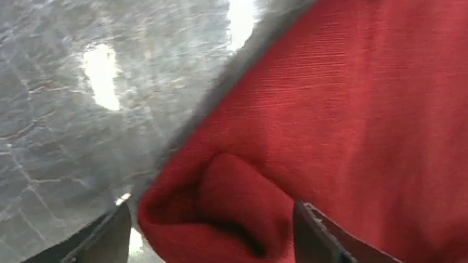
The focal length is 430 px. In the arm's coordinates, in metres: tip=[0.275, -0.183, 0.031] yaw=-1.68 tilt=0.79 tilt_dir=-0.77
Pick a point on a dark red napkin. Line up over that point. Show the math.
Dark red napkin: pixel (359, 119)
Going straight down, the gripper lands at: (185, 198)
Offset right in the image: about 0.095 m
Offset up in the image: about 0.022 m
Image right, in the arm's axes = (cos(yaw), sin(yaw)) = (cos(-1.68), sin(-1.68)) = (-0.109, -0.994)
Image up, in the arm's axes = (-sin(yaw), cos(yaw)) = (0.994, -0.109)
Move = offset right * image right + offset up * image up = 0.095 * (-0.109, -0.994) + 0.022 * (0.994, -0.109) = (0.012, -0.097) m
Target = tip + move = (0.275, -0.183) + (0.012, -0.097) = (0.287, -0.280) m
Distance to move = sqrt(0.012^2 + (-0.097)^2) = 0.098 m
Lined up to begin with (within 0.02 m)? 0.098 >= 0.02, so no
